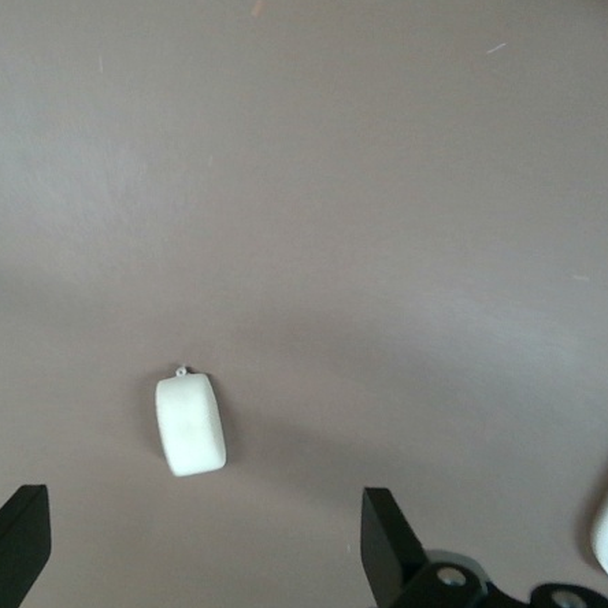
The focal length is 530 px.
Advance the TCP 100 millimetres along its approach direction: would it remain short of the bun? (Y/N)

Y

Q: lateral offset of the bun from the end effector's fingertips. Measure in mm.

For the bun: 20 millimetres to the left.

